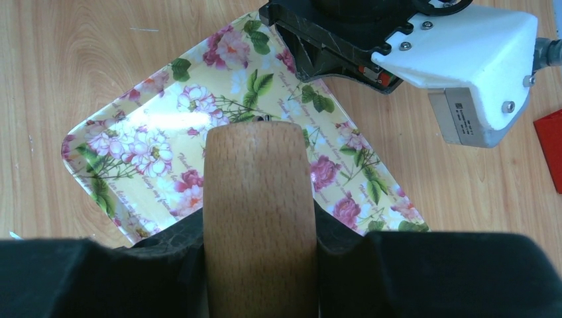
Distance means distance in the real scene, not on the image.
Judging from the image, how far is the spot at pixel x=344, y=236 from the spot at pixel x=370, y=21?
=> 12.3 cm
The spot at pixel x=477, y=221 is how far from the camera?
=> 32.2 cm
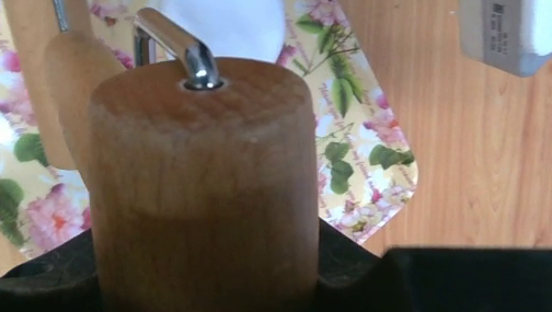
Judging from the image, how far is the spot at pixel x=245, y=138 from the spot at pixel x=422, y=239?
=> 33.0 cm
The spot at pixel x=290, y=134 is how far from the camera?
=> 6.7 cm
